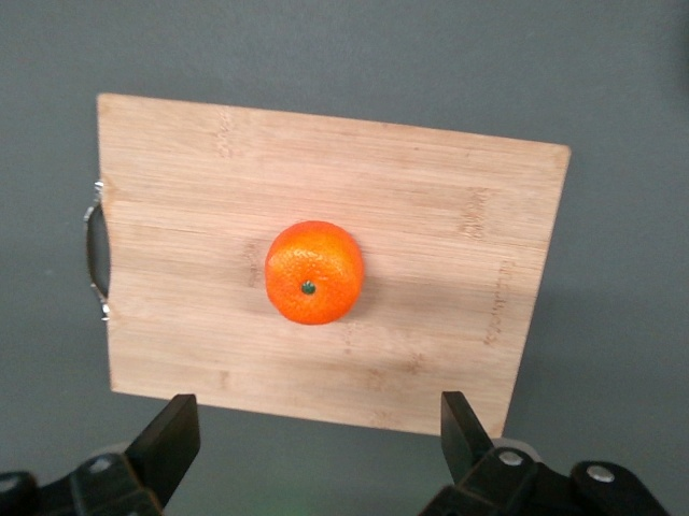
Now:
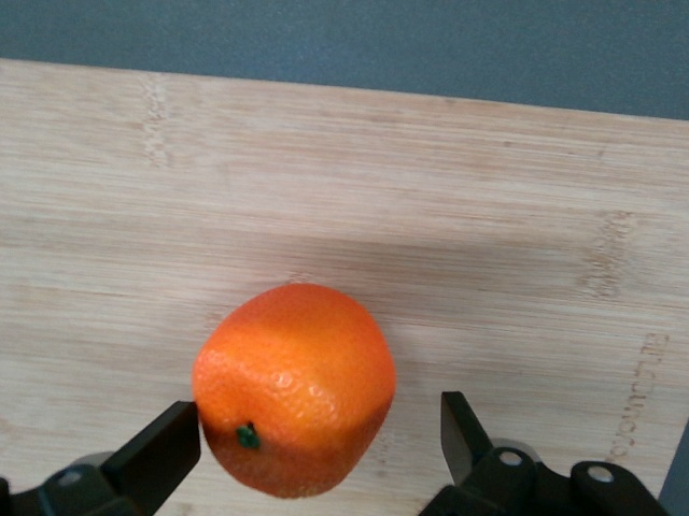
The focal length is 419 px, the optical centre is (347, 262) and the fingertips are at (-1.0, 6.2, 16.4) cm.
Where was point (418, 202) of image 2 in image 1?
[368, 180]
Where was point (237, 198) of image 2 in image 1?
[267, 175]
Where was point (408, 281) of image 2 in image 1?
[362, 225]
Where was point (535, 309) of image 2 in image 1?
[436, 244]
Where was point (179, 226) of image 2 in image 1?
[233, 191]
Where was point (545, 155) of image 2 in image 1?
[437, 155]
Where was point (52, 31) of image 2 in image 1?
[169, 82]
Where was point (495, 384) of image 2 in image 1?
[415, 291]
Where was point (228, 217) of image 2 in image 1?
[261, 186]
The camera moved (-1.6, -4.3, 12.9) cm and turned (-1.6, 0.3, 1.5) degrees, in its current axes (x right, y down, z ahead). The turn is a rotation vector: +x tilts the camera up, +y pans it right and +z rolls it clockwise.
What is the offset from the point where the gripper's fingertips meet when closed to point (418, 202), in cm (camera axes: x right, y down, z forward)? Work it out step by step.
Match in image 1: (368, 180)
Lens distortion: small
Without the rotation = (368, 180) rotated by (1.6, -0.3, -1.5) degrees = (364, 167)
Disparity in x = 364 - 418 = -54 px
Pixels from centre = 364 - 347 = 17 px
Depth = (focal length · move right - pixels from centre · move ahead) / disparity = (419 · (-1.6) - 17 · 12.9) / (-54) = (-670.4 - 219.3) / (-54) = -889.7 / (-54) = 16.5 cm
Right of the camera = (x - centre x) · depth / focal length = (418 - 347) · 16.5 / 419 = 2.8 cm
Down from the camera = (y - centre y) · depth / focal length = (202 - 262) · 16.5 / 419 = -2.4 cm
From the fingertips = (right, down, depth) - fingertips = (2.8, -2.4, 16.5) - (-1.0, 6.2, 16.4) = (3.8, -8.6, 0.1) cm
Between the fingers? no
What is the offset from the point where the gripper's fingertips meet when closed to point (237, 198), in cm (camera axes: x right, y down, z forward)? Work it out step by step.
Match in image 1: (267, 175)
Lens distortion: small
Without the rotation = (267, 175) rotated by (1.6, -0.3, -1.5) degrees = (262, 165)
Disparity in y = 165 - 198 = -33 px
Pixels from centre = 165 - 262 = -97 px
Depth = (focal length · move down - pixels from centre · move ahead) / disparity = (419 · (-4.3) - (-97) · 12.9) / (-33) = (-1801.7 - (-1251.3)) / (-33) = -550.4 / (-33) = 16.7 cm
Right of the camera = (x - centre x) · depth / focal length = (237 - 347) · 16.7 / 419 = -4.4 cm
Down from the camera = (y - centre y) · depth / focal length = (198 - 262) · 16.7 / 419 = -2.6 cm
From the fingertips = (right, down, depth) - fingertips = (-4.4, -2.6, 16.7) - (-1.0, 6.2, 16.4) = (-3.4, -8.8, 0.3) cm
Between the fingers? no
